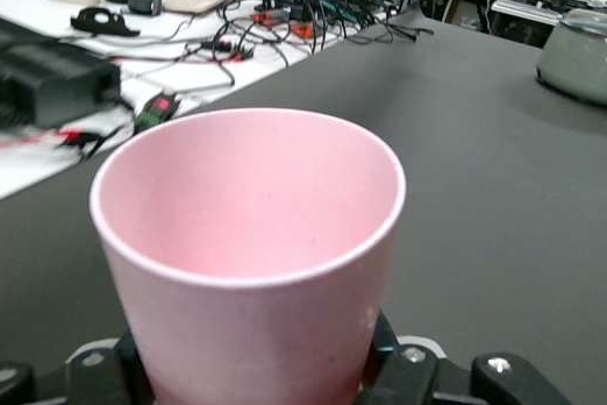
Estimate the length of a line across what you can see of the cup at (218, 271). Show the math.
Actual size ≈ 5.4 cm
Edges: (111, 271), (385, 271)
Size in pixels = 385 − 111 = 274 px
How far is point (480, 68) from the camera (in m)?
1.087
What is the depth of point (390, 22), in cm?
133.3
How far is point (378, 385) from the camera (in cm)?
9.6
